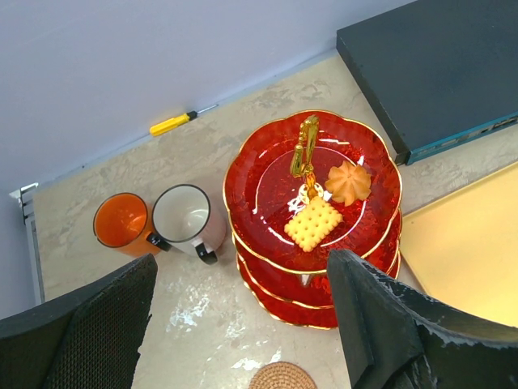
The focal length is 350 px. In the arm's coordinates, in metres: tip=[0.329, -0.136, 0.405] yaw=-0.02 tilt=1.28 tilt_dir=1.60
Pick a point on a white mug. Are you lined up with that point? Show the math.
White mug: at (183, 222)
Going straight down, the gripper lands at: (304, 332)
Offset right in the picture ≈ -0.177 m
Offset up in the picture ≈ 0.160 m
Picture right, in the arm's axes = (cos(yaw), sin(yaw)) = (cos(-0.02), sin(-0.02)) = (1.000, -0.020)
Picture up, in the arm's axes = (-sin(yaw), cos(yaw)) = (0.020, 1.000)
Move = offset right × picture right + offset up × picture up = -0.177 × (1.000, -0.020) + 0.160 × (0.020, 1.000) = (-0.174, 0.164) m
New position = tip + move = (0.329, -0.136) + (-0.174, 0.164) = (0.155, 0.028) m
Length of the move = √((-0.174)² + 0.164²) = 0.239 m
Lined up (within 0.02 m)? 0.239 ≥ 0.02, so no
